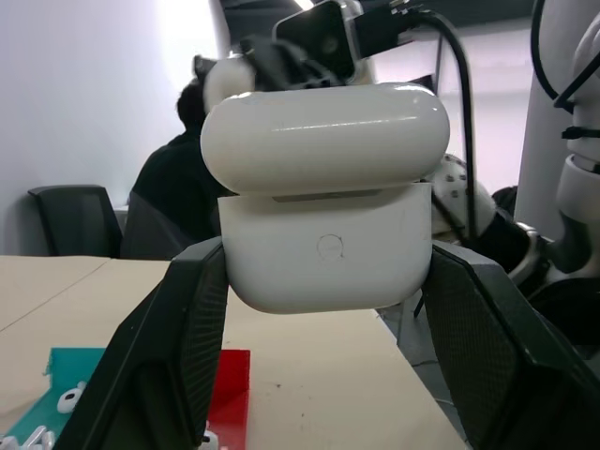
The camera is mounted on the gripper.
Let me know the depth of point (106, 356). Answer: 6.2 centimeters
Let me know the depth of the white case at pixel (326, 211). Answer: 8.5 centimeters
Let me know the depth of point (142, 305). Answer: 6.9 centimeters
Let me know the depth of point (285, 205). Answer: 8.5 centimeters
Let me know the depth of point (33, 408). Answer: 26.8 centimeters
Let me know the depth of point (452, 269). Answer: 8.1 centimeters
